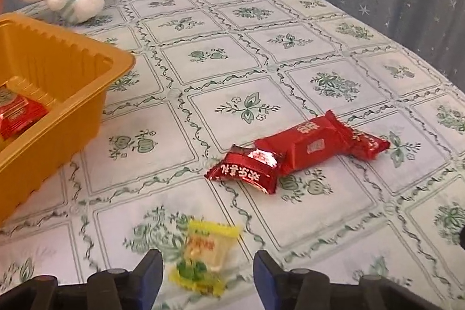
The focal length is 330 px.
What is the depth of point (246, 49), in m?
0.33
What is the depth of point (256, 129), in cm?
25.9
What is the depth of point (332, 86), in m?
0.30
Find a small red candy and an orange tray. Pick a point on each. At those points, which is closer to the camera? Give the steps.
Small red candy: pixel (255, 167), depth ≈ 21.2 cm
Orange tray: pixel (54, 65), depth ≈ 25.9 cm
Depths: 21.2 < 25.9
Closer to the camera: small red candy
